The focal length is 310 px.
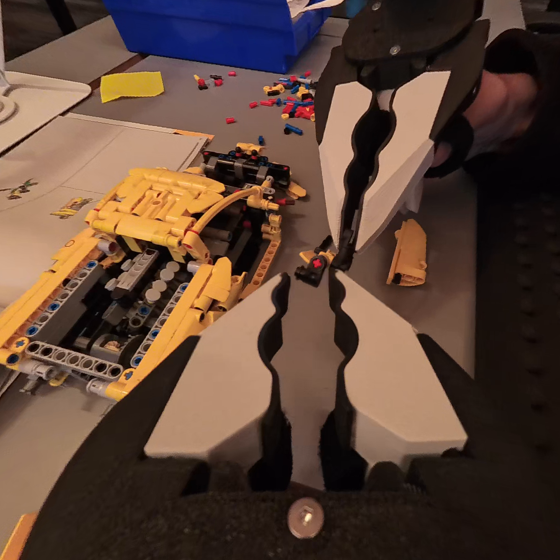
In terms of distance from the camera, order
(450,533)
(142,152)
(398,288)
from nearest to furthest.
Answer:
1. (450,533)
2. (398,288)
3. (142,152)

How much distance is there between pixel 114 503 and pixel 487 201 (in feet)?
1.066

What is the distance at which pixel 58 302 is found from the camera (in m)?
0.191

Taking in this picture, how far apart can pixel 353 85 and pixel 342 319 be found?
6.00 inches

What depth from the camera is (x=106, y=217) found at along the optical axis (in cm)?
20.0

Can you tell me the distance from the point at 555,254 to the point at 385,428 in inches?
9.68

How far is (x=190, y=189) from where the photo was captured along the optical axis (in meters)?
0.212

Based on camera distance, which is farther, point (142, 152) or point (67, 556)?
point (142, 152)

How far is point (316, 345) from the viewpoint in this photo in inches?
8.14

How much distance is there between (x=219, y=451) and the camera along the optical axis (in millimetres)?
63

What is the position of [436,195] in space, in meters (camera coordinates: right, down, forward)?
(0.157, -0.082, 0.296)

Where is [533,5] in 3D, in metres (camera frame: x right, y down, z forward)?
(2.218, -2.359, 2.627)

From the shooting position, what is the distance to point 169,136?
38.3 cm

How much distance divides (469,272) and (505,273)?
2.8 centimetres

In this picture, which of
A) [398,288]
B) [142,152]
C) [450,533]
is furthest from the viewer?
[142,152]

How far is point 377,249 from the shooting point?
10.10 inches

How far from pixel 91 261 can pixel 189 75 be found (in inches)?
15.39

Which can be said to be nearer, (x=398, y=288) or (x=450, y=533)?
(x=450, y=533)

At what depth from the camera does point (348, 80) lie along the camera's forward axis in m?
0.190

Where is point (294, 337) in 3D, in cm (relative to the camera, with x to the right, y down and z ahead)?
(1.2, 4.1, 21.2)

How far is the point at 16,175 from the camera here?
13.60 inches

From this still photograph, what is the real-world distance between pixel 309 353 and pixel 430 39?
0.190 metres
